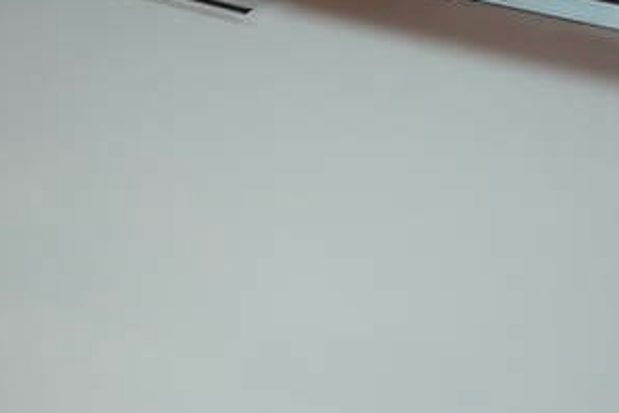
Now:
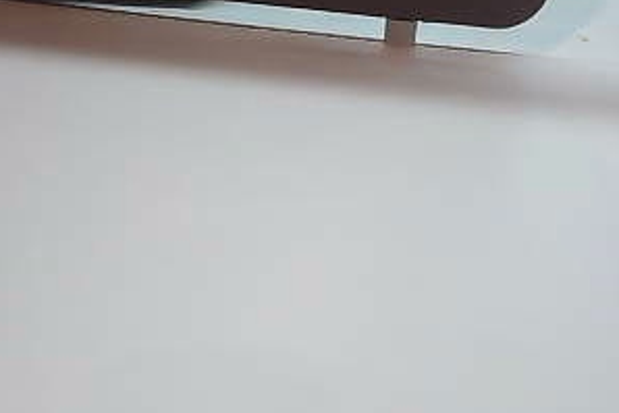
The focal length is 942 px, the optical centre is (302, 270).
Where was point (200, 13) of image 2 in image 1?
[530, 4]
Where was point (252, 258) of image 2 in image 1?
[603, 266]
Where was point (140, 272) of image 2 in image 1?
[489, 263]
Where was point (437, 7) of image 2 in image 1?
out of view
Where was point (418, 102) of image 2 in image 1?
out of view
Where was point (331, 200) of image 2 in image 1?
out of view
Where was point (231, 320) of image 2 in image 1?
[588, 328]
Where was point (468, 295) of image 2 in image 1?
out of view
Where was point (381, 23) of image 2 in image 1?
out of view
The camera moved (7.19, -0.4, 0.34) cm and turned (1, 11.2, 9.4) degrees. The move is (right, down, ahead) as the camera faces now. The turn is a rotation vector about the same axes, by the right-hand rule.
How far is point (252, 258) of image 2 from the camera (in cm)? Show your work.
In image 1: (603, 266)
Lens distortion: small
Without the rotation = (603, 266) rotated by (-1, -11.2, -9.4) degrees = (407, 250)
Disparity in x = 407 - 252 = 155 px
Pixels from centre = 407 - 302 = 105 px
Depth = (focal length · move right - pixels from centre · move ahead) / disparity = (942 · 7.19 - 105 · 0.34) / 155 = (6772.98 - 35.7) / 155 = 6737.28 / 155 = 43.5 cm
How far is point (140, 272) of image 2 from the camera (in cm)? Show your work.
In image 1: (489, 263)
Lens distortion: small
Without the rotation = (489, 263) rotated by (-1, -11.2, -9.4) degrees = (301, 264)
Disparity in x = 301 - 140 = 161 px
Pixels from centre = 301 - 302 = -1 px
Depth = (focal length · move right - pixels from centre · move ahead) / disparity = (942 · 7.19 - (-1) · 0.34) / 161 = (6772.98 - (-0.34)) / 161 = 6773.32 / 161 = 42.1 cm
